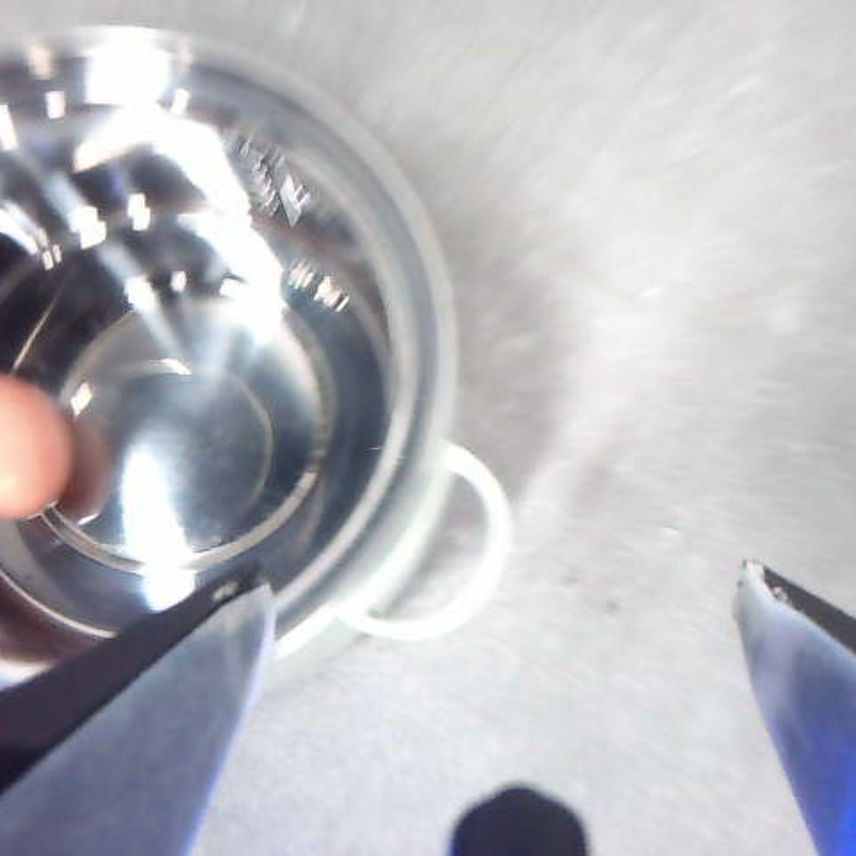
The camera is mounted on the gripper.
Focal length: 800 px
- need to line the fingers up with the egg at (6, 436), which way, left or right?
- Left
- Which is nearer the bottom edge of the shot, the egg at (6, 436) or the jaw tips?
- The jaw tips
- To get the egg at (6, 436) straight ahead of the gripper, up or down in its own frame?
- Down
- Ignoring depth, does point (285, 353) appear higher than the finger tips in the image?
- Yes
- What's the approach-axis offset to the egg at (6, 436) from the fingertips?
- 0.179 m
